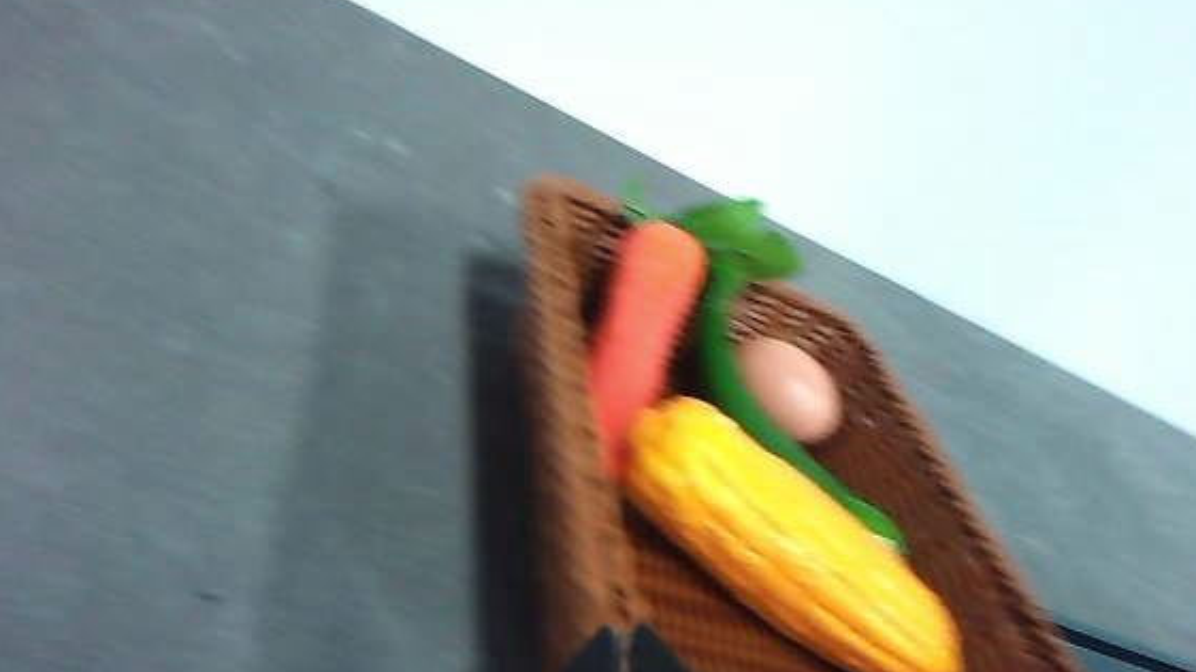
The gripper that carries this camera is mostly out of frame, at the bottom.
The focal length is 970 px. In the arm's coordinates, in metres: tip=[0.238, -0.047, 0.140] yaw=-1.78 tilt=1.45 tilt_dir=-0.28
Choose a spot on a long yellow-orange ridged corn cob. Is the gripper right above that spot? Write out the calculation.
Long yellow-orange ridged corn cob: at (792, 538)
Where the gripper would land: below the image
Offset right in the image: about 0.095 m
Offset up in the image: about 0.162 m
Image right, in the arm's axes = (cos(yaw), sin(yaw)) = (cos(-1.78), sin(-1.78)) = (-0.208, -0.978)
Image up, in the arm's axes = (-sin(yaw), cos(yaw)) = (0.978, -0.208)
Move = offset right * image right + offset up * image up = 0.095 * (-0.208, -0.978) + 0.162 * (0.978, -0.208) = (0.139, -0.127) m
Goal = tip + move = (0.238, -0.047) + (0.139, -0.127) = (0.377, -0.174) m
Length of the move = sqrt(0.139^2 + (-0.127)^2) = 0.188 m
Lined up (within 0.02 m)? 0.188 >= 0.02, so no
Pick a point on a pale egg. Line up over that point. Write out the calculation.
Pale egg: at (792, 387)
Where the gripper would land: below the image
Offset right in the image: about 0.119 m
Offset up in the image: about 0.294 m
Image right, in the arm's axes = (cos(yaw), sin(yaw)) = (cos(-1.78), sin(-1.78)) = (-0.208, -0.978)
Image up, in the arm's axes = (-sin(yaw), cos(yaw)) = (0.978, -0.208)
Move = offset right * image right + offset up * image up = 0.119 * (-0.208, -0.978) + 0.294 * (0.978, -0.208) = (0.263, -0.178) m
Goal = tip + move = (0.238, -0.047) + (0.263, -0.178) = (0.501, -0.225) m
Length of the move = sqrt(0.263^2 + (-0.178)^2) = 0.318 m
Lined up already (within 0.02 m)? 0.318 >= 0.02, so no
